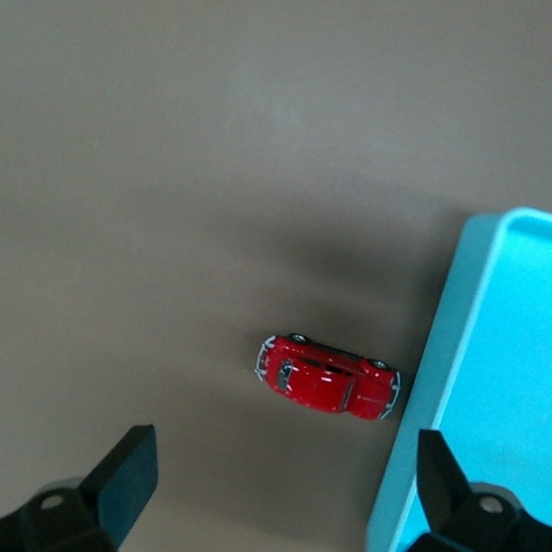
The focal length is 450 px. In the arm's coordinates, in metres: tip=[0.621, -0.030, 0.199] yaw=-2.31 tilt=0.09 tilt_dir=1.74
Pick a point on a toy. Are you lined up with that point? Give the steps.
Toy: at (326, 378)
Where the gripper would land: (317, 305)
Gap right in the image ~ 0.008 m
Gap up in the image ~ -0.047 m
Image right, in the arm's axes = (cos(yaw), sin(yaw)) = (cos(-2.31), sin(-2.31)) = (-0.674, -0.739)
Image up, in the arm's axes = (-sin(yaw), cos(yaw)) = (0.739, -0.674)
Move = gap right * image right + gap up * image up = 0.008 * (-0.674, -0.739) + (-0.047) * (0.739, -0.674) = (-0.040, 0.026) m
New position = tip + move = (0.621, -0.030) + (-0.040, 0.026) = (0.581, -0.004) m
Distance to move = sqrt((-0.040)**2 + 0.026**2) = 0.048 m
Lined up (within 0.02 m)? 0.048 >= 0.02, so no
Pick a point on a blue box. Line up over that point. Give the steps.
Blue box: at (551, 380)
Where the gripper would land: (317, 305)
Gap right in the image ~ 0.192 m
Gap up in the image ~ -0.063 m
Image right, in the arm's axes = (cos(yaw), sin(yaw)) = (cos(-2.31), sin(-2.31)) = (-0.674, -0.739)
Image up, in the arm's axes = (-sin(yaw), cos(yaw)) = (0.739, -0.674)
Move = gap right * image right + gap up * image up = 0.192 * (-0.674, -0.739) + (-0.063) * (0.739, -0.674) = (-0.176, -0.099) m
New position = tip + move = (0.621, -0.030) + (-0.176, -0.099) = (0.445, -0.129) m
Distance to move = sqrt((-0.176)**2 + (-0.099)**2) = 0.202 m
Lined up before moving (within 0.02 m)? 0.202 >= 0.02, so no
